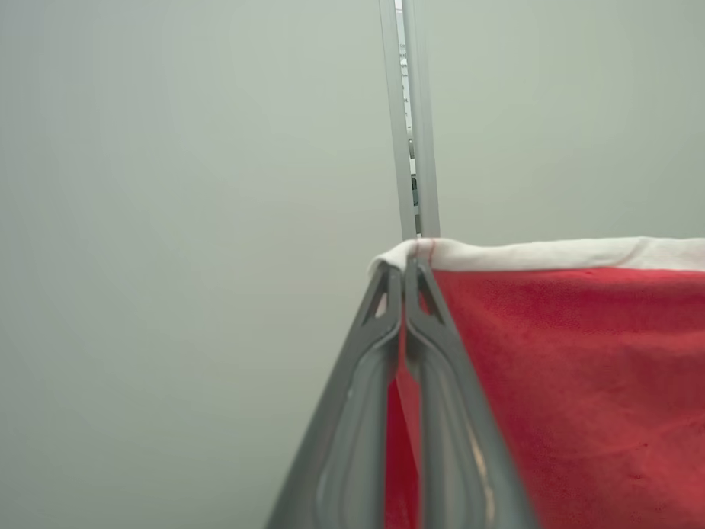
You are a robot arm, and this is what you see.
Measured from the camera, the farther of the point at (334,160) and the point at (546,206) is the point at (546,206).
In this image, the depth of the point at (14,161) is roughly 55.2 centimeters.
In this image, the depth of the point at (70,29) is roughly 54.2 centimeters.
